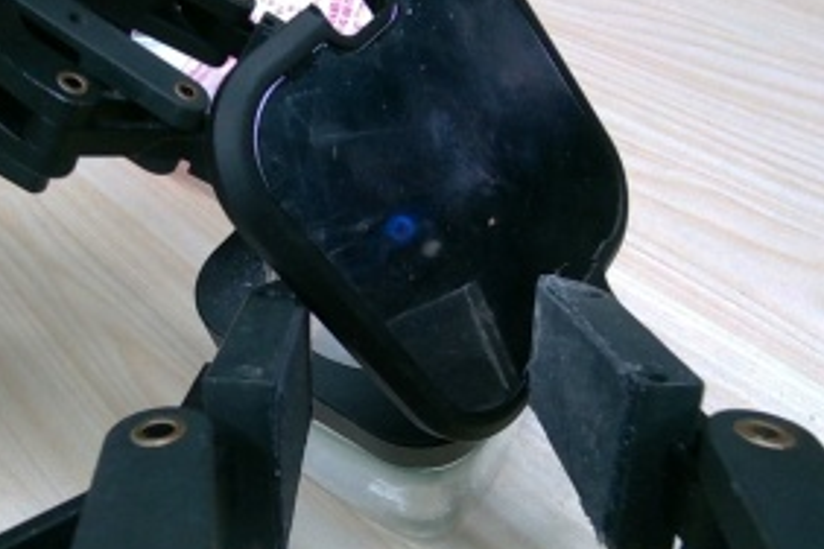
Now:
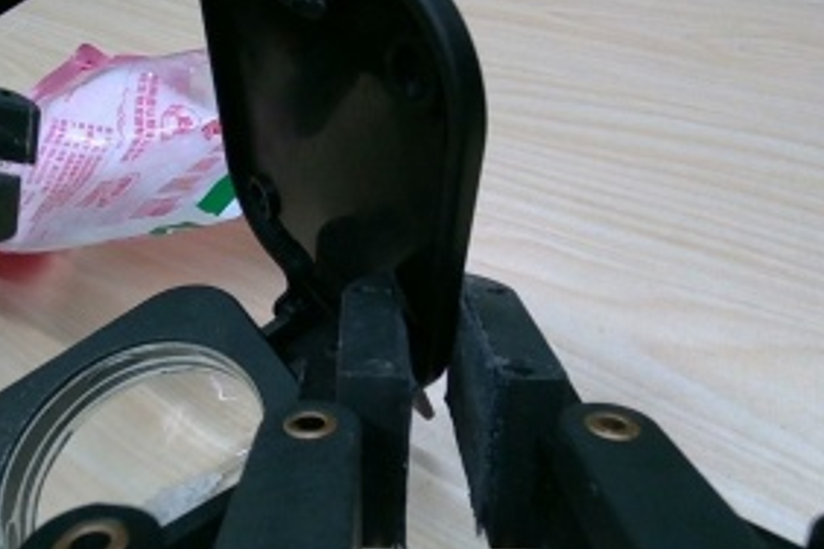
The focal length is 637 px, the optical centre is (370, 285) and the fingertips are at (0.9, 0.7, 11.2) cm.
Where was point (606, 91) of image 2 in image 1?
[790, 58]
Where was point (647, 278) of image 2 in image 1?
out of view
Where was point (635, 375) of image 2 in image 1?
[818, 330]
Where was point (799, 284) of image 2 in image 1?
out of view
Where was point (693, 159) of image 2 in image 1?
out of view
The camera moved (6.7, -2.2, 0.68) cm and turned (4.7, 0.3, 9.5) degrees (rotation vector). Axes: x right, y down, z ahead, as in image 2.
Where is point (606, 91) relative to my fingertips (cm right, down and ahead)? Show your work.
Same point in image 1: (790, 58)
Lens distortion: small
Corrected for the turn = (790, 58) rotated by (-4.7, -0.3, -9.5) degrees = (736, 53)
Parallax in x = 736 - 606 = 130 px
Pixels from centre = 736 - 370 = 366 px
Depth = (focal length · move right - pixels from centre · move ahead) / parallax = (637 · 6.7 - 366 · 0.68) / 130 = (4267.9 - 248.88) / 130 = 4019.02 / 130 = 30.9 cm
Right of the camera = (x - centre x) · depth / focal length = (606 - 370) · 30.9 / 637 = 11.4 cm
Down from the camera = (y - centre y) · depth / focal length = (91 - 285) · 30.9 / 637 = -9.4 cm
Offset = (right, down, depth) - fingertips = (11.4, -9.4, 30.9) - (0.9, 0.7, 11.2) = (10.5, -10.1, 19.7) cm
If I closed now, would that point be between the fingertips? no
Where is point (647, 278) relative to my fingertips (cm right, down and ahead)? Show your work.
Same point in image 1: out of view, so can't triangulate
Estimated depth ≈ 23.4 cm
Right of the camera = (x - centre x) · depth / focal length = (647 - 370) · 23.4 / 637 = 10.2 cm
Down from the camera = (y - centre y) · depth / focal length = (278 - 285) · 23.4 / 637 = -0.3 cm
Offset = (right, down, depth) - fingertips = (10.2, -0.3, 23.4) - (0.9, 0.7, 11.2) = (9.3, -1.0, 12.2) cm
If I closed now, would that point be between the fingertips? no
